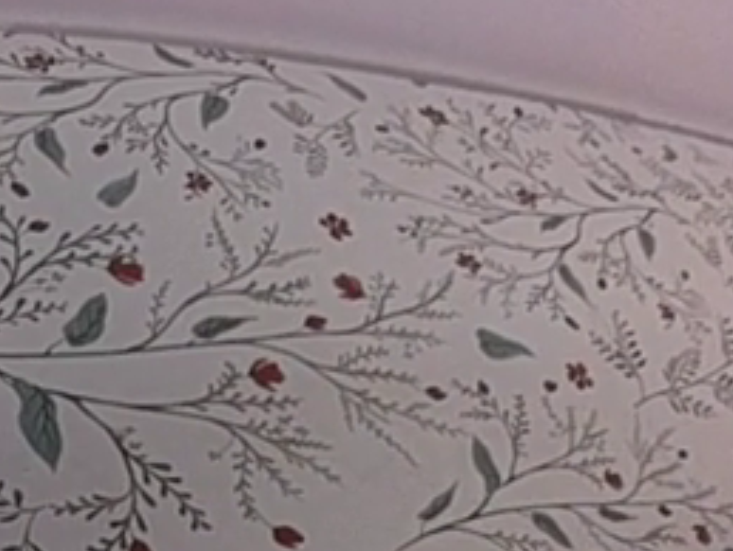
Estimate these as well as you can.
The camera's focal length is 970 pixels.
<question>distance from the spot at pixel <46, 356> to the spot at pixel <271, 455>? (Unit: metres) Round it. Digits only.</question>
<answer>0.09</answer>
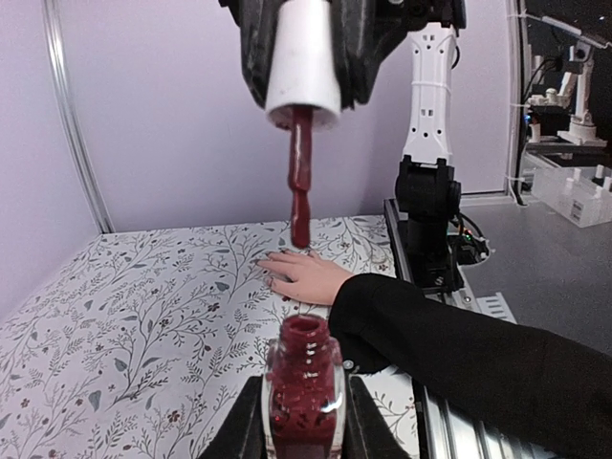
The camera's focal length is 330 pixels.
<question>distance from the spot at pixel <336, 116> to the spot at pixel <501, 422>? (Unit: metres) Round it. Digits only.</question>
<answer>0.29</answer>
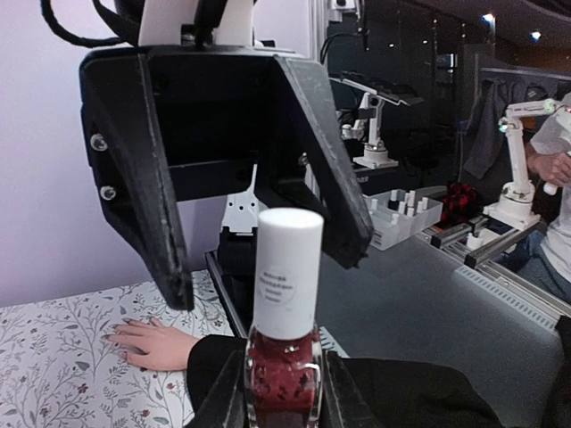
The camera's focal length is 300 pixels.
<question>distance from the spot at pixel <235, 202> to the spot at pixel <329, 180>? (Unit: metres) Round it. Digits only.</question>
<answer>0.37</answer>
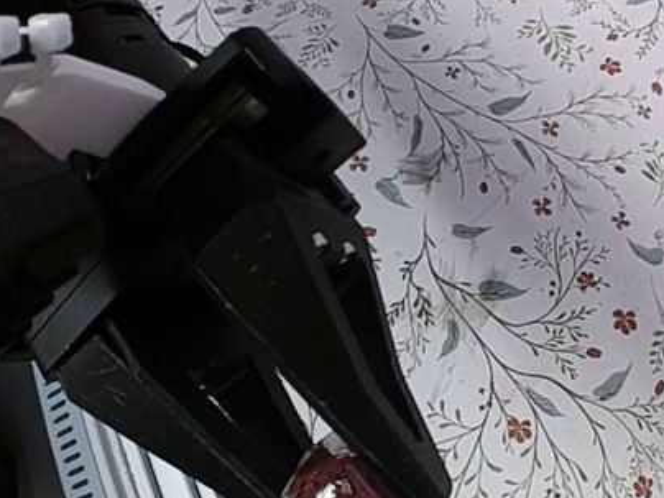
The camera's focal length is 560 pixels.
<question>distance from the spot at pixel <495, 225> to the spot at pixel <643, 237>? (Unit: metres) Round it. Digits only.</question>
<answer>0.10</answer>
